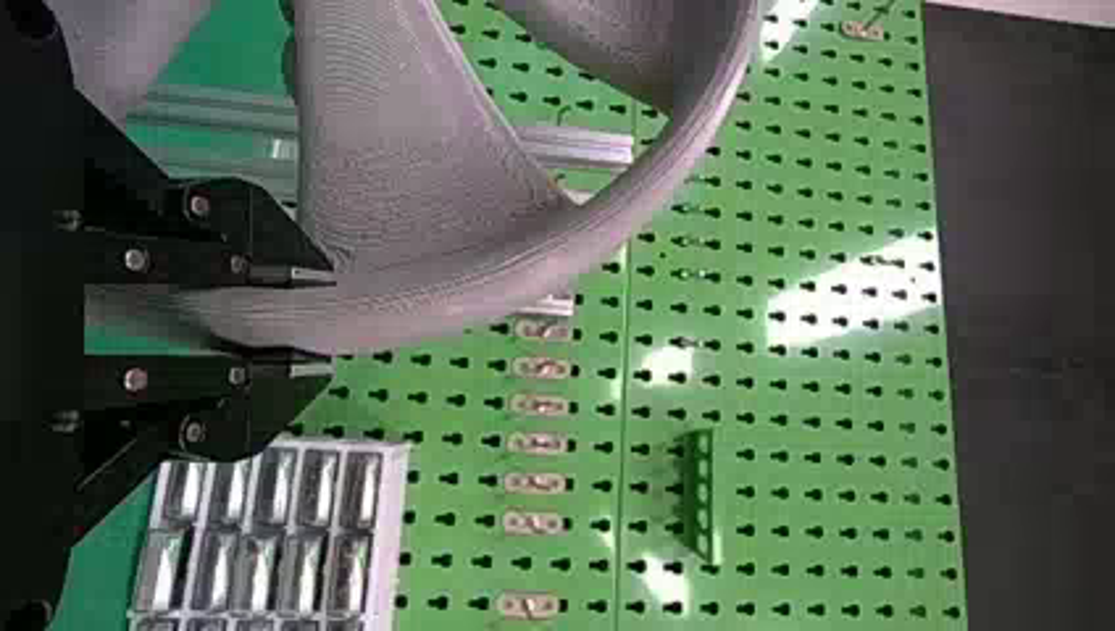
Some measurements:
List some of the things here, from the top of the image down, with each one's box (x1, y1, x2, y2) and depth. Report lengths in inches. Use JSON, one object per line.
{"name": "small metal bracket", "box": [842, 21, 886, 42], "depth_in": 37.2}
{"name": "small metal bracket", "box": [515, 318, 573, 342], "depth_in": 30.9}
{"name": "small metal bracket", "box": [513, 358, 573, 381], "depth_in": 30.5}
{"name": "small metal bracket", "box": [510, 394, 571, 418], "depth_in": 30.1}
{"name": "small metal bracket", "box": [508, 431, 568, 455], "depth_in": 29.6}
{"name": "clear rectangular block", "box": [297, 450, 339, 528], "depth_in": 22.4}
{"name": "clear rectangular block", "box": [255, 450, 297, 526], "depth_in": 22.2}
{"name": "clear rectangular block", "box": [339, 455, 381, 528], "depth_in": 22.3}
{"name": "clear rectangular block", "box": [208, 460, 250, 526], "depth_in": 21.9}
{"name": "clear rectangular block", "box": [163, 463, 205, 523], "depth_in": 21.7}
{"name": "small metal bracket", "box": [505, 473, 568, 494], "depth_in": 29.2}
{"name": "small metal bracket", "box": [502, 510, 565, 536], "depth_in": 28.8}
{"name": "clear rectangular block", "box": [192, 531, 239, 613], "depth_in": 21.0}
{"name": "clear rectangular block", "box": [134, 531, 189, 613], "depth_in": 20.4}
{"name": "clear rectangular block", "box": [276, 534, 326, 615], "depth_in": 21.3}
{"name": "clear rectangular block", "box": [231, 536, 279, 613], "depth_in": 21.0}
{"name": "clear rectangular block", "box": [326, 536, 371, 615], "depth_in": 21.6}

